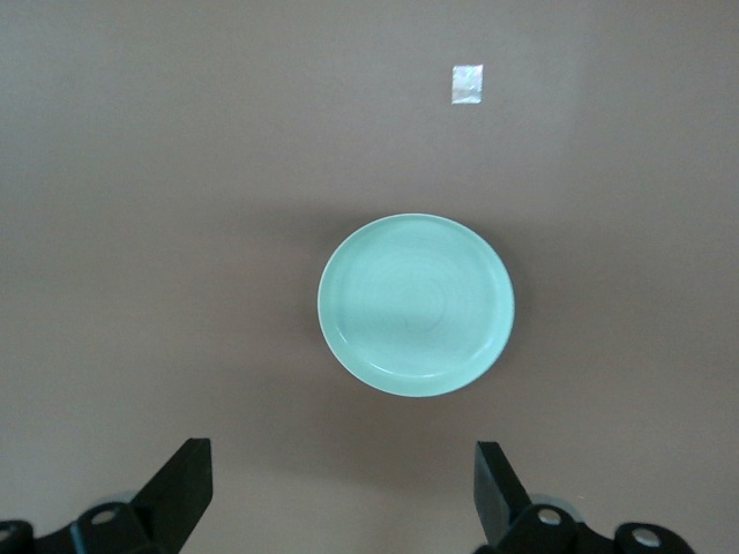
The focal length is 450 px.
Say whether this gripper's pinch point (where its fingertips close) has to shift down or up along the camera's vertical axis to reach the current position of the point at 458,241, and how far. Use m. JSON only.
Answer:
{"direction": "up", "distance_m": 0.099}

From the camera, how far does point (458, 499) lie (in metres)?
0.500

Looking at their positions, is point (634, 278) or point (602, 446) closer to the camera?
point (634, 278)

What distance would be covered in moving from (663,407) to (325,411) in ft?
1.130

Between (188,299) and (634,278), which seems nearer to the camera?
(634,278)

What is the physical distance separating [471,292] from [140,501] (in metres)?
0.351

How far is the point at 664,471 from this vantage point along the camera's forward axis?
46.2cm

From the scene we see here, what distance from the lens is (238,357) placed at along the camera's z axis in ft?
1.570

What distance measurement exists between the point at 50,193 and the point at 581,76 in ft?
1.672

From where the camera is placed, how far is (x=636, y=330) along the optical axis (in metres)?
0.422

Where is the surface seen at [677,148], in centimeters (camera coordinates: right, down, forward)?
(25.5, -11.2, 37.2)

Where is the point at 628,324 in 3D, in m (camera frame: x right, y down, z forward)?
(0.242, 0.041, 0.421)

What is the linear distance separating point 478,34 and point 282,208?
0.227 metres

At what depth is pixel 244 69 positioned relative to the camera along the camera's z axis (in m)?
0.392

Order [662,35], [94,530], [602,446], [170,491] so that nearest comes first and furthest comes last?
[94,530] → [170,491] → [662,35] → [602,446]

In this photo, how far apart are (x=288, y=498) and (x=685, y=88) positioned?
1.864 feet

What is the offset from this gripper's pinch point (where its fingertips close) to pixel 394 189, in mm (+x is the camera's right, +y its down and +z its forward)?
(30, -146, 245)

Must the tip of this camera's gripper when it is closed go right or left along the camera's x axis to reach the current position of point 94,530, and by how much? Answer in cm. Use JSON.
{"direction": "left", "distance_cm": 5.2}

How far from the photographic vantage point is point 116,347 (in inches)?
19.39

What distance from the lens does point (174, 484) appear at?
0.404 ft

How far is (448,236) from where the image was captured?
413 mm

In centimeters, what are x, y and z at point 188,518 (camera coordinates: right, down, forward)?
(-5.5, 7.1, 13.2)

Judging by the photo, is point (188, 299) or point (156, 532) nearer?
point (156, 532)

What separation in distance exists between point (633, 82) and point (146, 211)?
455 millimetres

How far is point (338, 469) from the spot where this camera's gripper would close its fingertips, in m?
0.375

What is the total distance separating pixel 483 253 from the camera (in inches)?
16.13

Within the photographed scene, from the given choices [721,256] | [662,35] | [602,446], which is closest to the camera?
[662,35]
